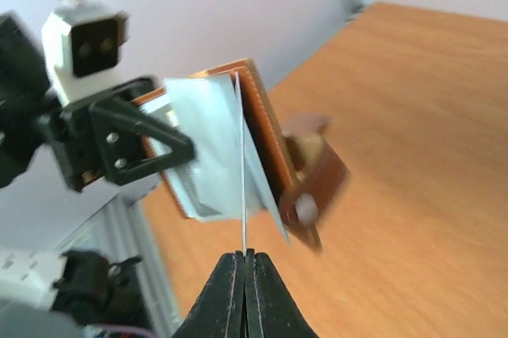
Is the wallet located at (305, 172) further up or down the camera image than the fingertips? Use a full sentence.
The wallet located at (305, 172) is further up in the camera image.
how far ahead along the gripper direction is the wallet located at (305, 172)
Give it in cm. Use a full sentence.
The wallet located at (305, 172) lies ahead of the gripper tips, along the gripper axis, by 11.6 cm.
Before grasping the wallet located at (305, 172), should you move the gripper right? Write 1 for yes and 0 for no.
1
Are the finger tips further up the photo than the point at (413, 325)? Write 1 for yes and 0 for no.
1.
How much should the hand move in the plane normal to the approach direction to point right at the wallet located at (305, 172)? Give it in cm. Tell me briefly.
Go 3.6 cm to the right and 3.8 cm down.
